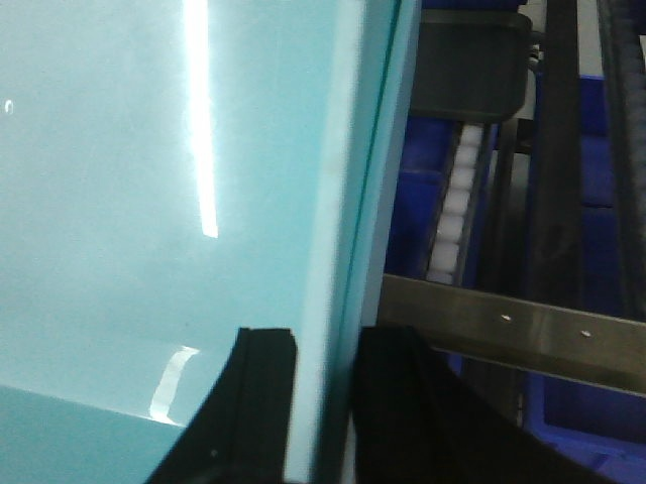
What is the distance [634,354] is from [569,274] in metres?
0.08

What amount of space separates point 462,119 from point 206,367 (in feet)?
1.52

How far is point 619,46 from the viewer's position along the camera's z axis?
61.4cm

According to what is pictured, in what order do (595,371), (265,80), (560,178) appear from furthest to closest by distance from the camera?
(560,178)
(595,371)
(265,80)

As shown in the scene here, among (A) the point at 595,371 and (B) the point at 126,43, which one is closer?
(B) the point at 126,43

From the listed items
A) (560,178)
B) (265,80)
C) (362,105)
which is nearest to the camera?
(362,105)

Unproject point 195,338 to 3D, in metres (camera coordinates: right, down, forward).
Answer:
(-0.052, 0.047, 0.206)

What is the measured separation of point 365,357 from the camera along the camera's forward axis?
0.10 meters

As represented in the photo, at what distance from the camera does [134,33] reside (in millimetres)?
199

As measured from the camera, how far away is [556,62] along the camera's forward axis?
0.59 metres

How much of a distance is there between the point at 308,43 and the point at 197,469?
0.538 feet

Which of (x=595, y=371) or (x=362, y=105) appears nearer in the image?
(x=362, y=105)

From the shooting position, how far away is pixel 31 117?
218 millimetres

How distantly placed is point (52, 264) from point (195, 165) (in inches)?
3.10

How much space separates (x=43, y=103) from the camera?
215 mm

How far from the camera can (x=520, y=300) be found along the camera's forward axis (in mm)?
376

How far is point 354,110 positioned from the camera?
106mm

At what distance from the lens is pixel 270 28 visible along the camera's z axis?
0.19 metres

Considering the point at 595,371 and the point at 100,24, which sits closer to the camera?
the point at 100,24

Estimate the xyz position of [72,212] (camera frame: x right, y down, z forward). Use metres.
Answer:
(-0.107, -0.006, 0.216)

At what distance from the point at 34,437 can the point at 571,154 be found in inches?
19.06

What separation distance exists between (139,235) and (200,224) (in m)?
0.03

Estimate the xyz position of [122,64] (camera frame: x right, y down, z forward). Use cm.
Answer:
(-8.0, -6.5, 20.2)
